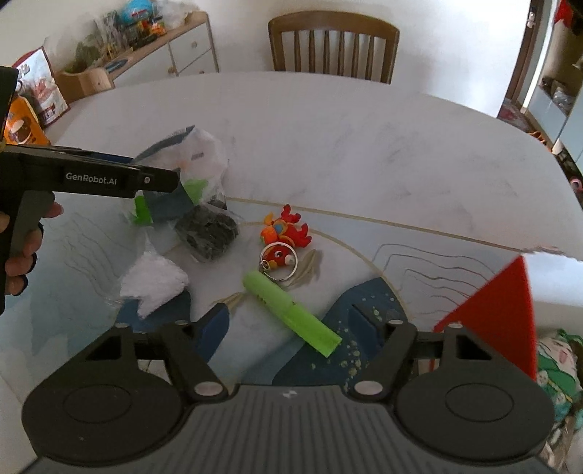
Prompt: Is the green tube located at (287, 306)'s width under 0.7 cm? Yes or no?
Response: No

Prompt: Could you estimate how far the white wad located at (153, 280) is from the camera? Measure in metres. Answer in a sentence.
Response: In this image, the depth of the white wad located at (153, 280) is roughly 0.182 m.

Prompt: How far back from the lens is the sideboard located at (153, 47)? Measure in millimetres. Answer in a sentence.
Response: In camera coordinates, the sideboard located at (153, 47) has a depth of 613 mm.

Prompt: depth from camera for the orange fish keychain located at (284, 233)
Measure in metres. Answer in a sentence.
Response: The orange fish keychain located at (284, 233) appears at a camera distance of 0.215 m.

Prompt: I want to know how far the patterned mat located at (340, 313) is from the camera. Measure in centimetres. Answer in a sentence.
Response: Seen from the camera, the patterned mat located at (340, 313) lies at a depth of 19.1 cm.

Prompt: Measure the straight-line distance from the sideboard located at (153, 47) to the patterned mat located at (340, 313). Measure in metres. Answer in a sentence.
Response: The estimated distance from the patterned mat located at (340, 313) to the sideboard located at (153, 47) is 0.912 m.

